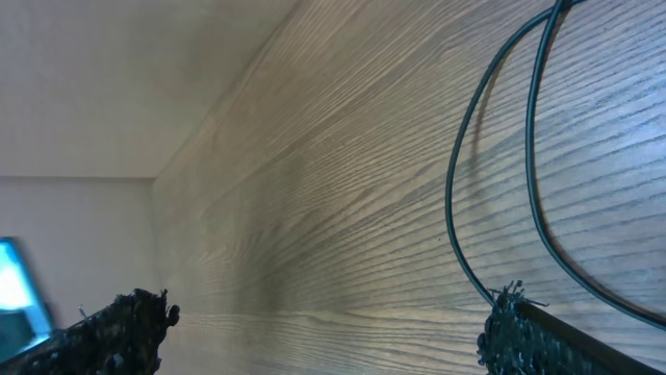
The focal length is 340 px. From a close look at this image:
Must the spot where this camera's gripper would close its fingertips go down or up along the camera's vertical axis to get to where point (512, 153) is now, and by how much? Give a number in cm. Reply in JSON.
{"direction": "up", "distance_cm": 5.8}

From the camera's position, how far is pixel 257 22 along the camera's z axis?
0.45m

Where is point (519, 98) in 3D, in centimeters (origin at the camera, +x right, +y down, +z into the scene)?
(13.3, -6.1, 23.6)

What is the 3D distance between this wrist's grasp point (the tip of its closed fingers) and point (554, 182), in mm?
199

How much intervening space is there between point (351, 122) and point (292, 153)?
110 millimetres

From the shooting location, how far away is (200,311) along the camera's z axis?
700mm

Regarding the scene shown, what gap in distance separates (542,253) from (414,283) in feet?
0.36

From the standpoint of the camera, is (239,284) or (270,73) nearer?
(270,73)

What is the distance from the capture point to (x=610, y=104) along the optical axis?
19.9 cm

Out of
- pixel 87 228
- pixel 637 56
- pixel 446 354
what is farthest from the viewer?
pixel 87 228

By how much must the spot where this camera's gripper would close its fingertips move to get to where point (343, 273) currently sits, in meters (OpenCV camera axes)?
(0.016, 0.062, 0.279)

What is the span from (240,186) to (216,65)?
0.630 feet

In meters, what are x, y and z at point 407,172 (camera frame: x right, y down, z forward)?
(0.071, -0.012, 0.309)

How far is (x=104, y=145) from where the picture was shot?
2.299 ft

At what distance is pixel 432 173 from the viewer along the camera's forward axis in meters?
0.29

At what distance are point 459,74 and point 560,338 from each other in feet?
0.79

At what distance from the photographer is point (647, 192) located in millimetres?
188

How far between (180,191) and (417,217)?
63.5 centimetres

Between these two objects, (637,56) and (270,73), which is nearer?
(637,56)

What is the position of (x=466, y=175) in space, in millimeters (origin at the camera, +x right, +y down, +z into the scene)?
(108, -8, 266)

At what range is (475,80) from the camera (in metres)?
0.26

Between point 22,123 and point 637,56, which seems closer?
point 637,56

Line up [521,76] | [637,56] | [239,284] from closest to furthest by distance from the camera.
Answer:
[637,56] < [521,76] < [239,284]

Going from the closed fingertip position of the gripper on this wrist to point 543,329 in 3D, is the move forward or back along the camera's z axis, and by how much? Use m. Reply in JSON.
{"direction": "back", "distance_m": 0.022}

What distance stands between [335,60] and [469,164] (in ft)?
0.64

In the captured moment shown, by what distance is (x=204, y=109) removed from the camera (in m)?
0.63

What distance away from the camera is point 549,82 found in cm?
22.2
